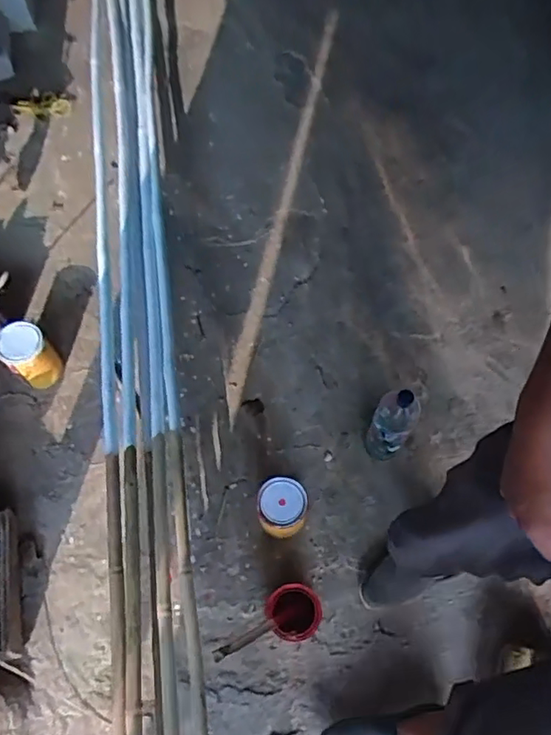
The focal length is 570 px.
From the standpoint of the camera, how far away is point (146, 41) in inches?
71.87

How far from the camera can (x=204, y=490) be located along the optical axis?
1.290 metres

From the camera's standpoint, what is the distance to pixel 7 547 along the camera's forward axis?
1.189 metres

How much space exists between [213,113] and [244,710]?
1.540m

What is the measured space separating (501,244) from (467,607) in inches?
37.99

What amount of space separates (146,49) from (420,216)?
0.934 m

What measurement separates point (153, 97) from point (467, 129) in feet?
3.019

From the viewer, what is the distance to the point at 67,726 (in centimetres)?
104.9

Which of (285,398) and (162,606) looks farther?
(285,398)

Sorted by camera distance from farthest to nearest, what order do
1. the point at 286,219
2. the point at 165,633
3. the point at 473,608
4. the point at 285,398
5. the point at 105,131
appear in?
1. the point at 105,131
2. the point at 286,219
3. the point at 285,398
4. the point at 473,608
5. the point at 165,633

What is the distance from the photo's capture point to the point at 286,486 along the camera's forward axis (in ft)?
3.816

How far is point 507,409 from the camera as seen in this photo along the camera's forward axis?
135.4cm

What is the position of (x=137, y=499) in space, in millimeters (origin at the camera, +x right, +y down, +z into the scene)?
(-281, 275, 1157)

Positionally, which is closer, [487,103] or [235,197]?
[235,197]

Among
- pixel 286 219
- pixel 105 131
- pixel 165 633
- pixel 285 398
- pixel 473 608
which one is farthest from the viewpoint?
pixel 105 131

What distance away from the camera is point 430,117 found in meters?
1.811

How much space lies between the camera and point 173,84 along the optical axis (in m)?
1.842

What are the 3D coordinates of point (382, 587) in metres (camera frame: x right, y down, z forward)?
(0.235, 0.481, 1.182)

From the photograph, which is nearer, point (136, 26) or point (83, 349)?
point (83, 349)

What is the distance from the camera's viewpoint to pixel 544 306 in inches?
58.19

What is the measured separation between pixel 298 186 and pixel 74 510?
1037 mm

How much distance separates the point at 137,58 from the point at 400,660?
1733 mm

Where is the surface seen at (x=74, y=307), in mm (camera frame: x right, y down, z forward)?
(-506, -140, 1512)
